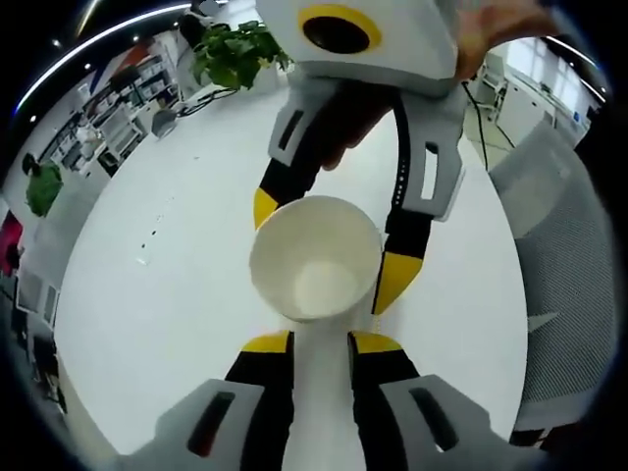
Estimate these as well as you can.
Judging by eye, the surface at [465, 292] is 19.1 cm from the camera.
A straight line from the surface at [451, 190] to the round white table seen at [147, 294] would be 37.7 cm long.
For the surface at [451, 190] versus the round white table seen at [147, 294], closer to the camera is the surface at [451, 190].
Measured from the camera, the farther of the surface at [387, 142] and the surface at [284, 69] is the surface at [284, 69].
Depth-wise, the surface at [442, 272] exceeds the surface at [306, 372] by 3.6 cm.
Judging by eye, the surface at [327, 105] is 9.8 cm from the camera.
distance from the surface at [387, 142] to the surface at [284, 69] is roughly 53.5 cm
